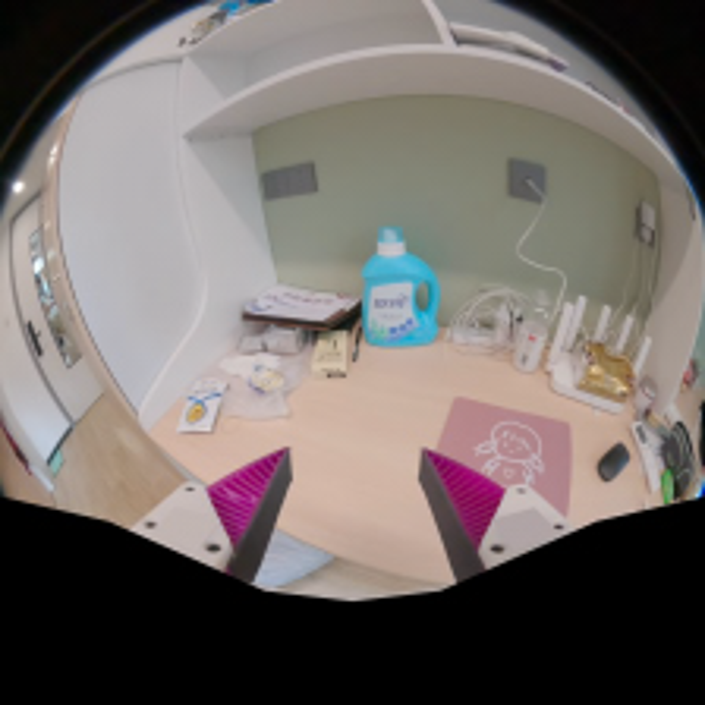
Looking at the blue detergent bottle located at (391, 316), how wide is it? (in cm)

16.3 cm

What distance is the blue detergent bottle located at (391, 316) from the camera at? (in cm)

61.1 cm

